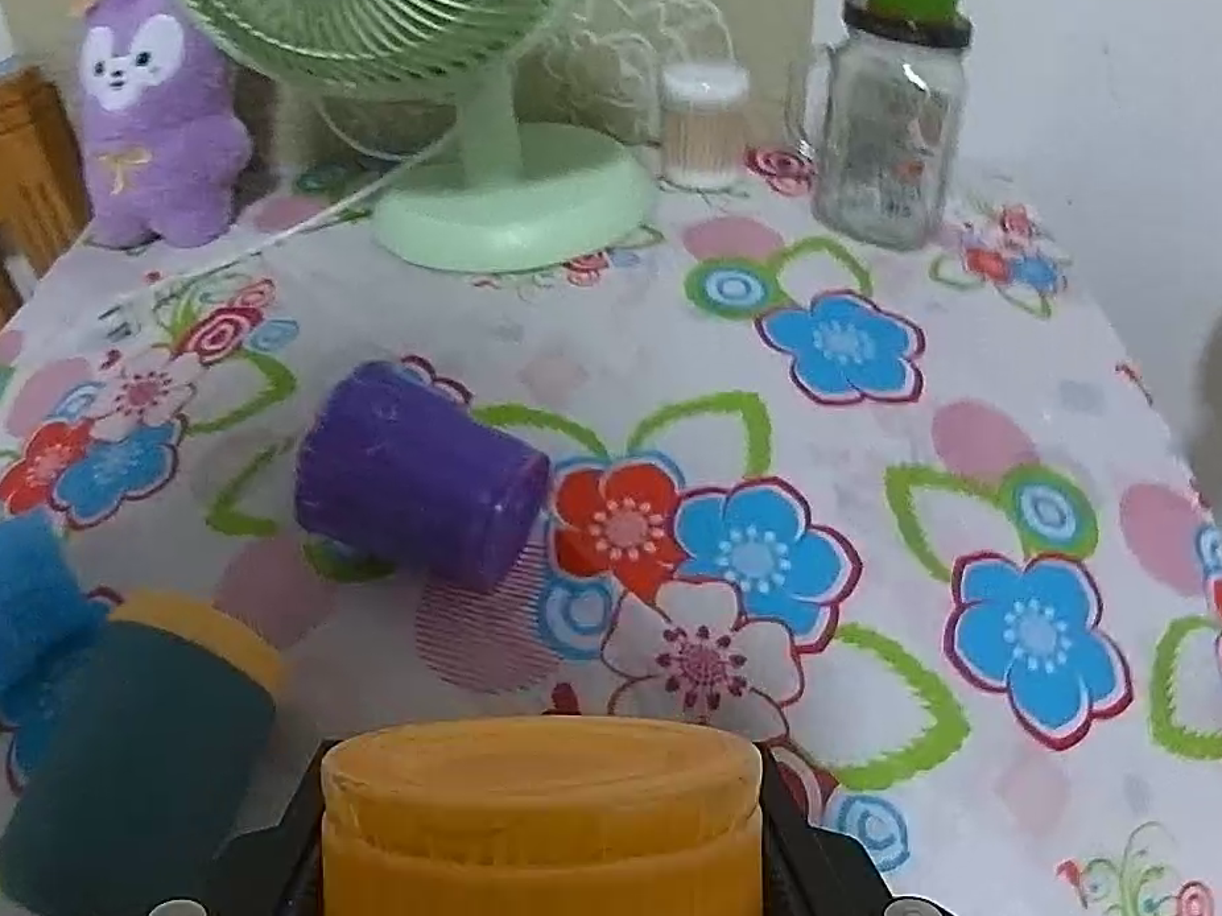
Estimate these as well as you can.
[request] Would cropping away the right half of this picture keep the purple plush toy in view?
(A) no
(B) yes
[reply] B
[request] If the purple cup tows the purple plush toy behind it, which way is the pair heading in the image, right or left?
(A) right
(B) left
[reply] A
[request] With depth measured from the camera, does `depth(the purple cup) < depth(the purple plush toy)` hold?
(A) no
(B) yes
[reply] B
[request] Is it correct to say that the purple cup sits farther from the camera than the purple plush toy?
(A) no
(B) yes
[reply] A
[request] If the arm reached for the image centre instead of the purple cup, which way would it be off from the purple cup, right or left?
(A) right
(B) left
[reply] A
